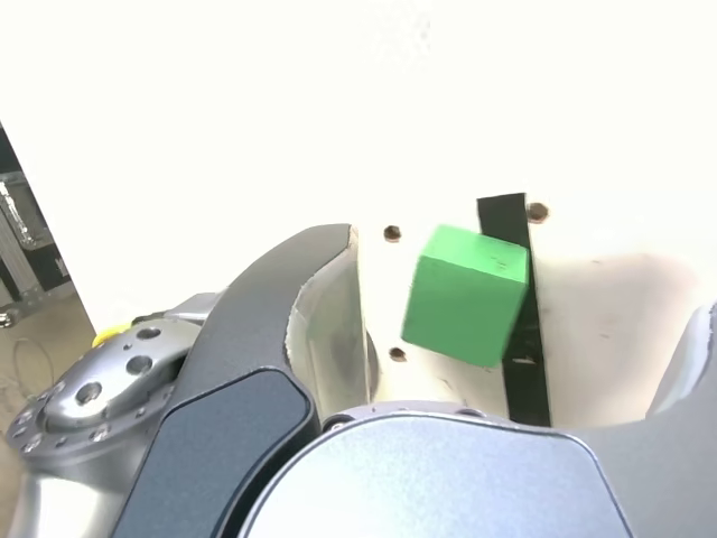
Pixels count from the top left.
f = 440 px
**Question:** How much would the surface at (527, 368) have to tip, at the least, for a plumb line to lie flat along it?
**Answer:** ~90°

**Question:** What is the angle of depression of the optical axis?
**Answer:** ~60°

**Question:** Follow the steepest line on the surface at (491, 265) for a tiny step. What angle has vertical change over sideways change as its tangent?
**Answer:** ~89°

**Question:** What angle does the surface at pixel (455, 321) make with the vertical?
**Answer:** ~89°

